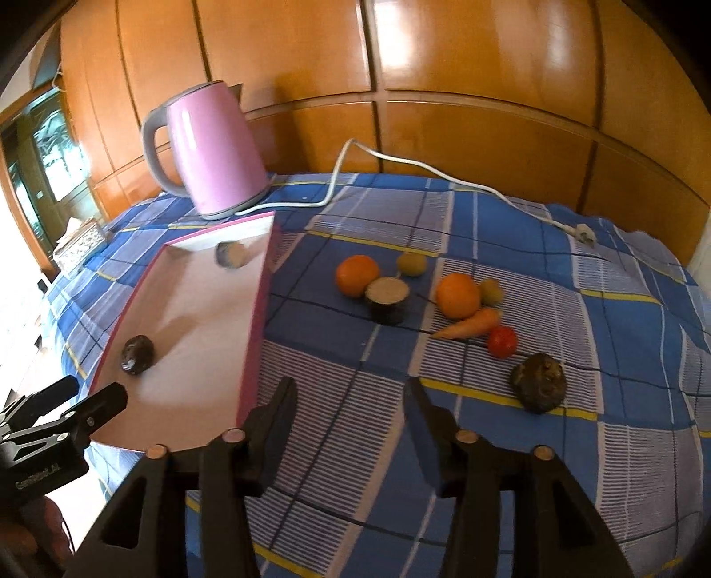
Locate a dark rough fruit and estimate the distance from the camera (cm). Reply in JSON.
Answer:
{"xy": [538, 383], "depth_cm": 15.1}

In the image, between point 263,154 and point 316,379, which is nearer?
point 316,379

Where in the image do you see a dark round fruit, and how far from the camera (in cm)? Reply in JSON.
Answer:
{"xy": [138, 354], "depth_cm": 19.8}

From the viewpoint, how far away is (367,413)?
0.177m

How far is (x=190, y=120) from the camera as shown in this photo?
0.290 meters

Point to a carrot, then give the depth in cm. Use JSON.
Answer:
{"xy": [470, 324], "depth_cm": 20.4}

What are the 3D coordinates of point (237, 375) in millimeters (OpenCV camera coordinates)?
(-88, 51, 199)

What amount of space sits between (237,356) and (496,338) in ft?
0.685

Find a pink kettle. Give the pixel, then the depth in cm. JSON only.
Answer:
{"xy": [213, 150], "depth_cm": 33.5}

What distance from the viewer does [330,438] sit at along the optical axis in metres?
0.165

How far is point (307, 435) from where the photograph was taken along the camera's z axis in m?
0.167

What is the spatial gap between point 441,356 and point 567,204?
1.363 feet

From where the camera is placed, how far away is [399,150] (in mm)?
420

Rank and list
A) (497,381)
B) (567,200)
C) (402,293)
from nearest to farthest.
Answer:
1. (497,381)
2. (402,293)
3. (567,200)

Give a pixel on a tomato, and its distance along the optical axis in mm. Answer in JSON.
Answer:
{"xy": [502, 341], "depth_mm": 186}

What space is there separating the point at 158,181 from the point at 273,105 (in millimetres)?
269

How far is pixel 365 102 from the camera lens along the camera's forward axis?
1.217 ft

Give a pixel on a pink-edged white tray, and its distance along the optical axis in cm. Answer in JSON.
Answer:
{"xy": [257, 311], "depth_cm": 21.7}

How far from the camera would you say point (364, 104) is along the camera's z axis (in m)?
0.374

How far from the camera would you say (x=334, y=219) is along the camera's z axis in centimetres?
34.9

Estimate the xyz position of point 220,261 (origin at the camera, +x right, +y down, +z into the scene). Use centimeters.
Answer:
(-14.3, -5.5, 27.5)

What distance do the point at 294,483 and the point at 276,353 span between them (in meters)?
0.106

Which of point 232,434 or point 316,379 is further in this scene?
point 316,379
